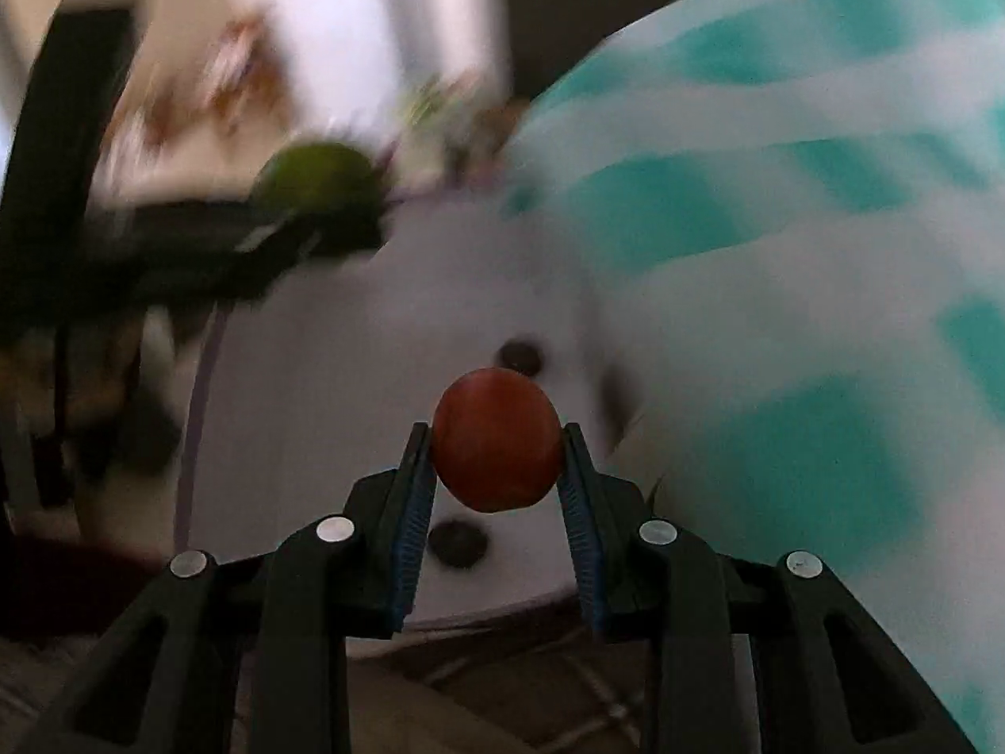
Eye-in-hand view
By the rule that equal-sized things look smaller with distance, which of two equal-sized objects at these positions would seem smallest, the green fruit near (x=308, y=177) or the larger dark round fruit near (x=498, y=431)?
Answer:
The green fruit.
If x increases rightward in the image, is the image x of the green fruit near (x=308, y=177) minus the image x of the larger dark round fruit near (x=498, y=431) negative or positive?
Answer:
Negative.
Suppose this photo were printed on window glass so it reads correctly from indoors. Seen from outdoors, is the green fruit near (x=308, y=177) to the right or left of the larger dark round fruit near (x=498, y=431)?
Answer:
Right.
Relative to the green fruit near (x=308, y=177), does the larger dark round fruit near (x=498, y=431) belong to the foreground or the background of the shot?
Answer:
The foreground.
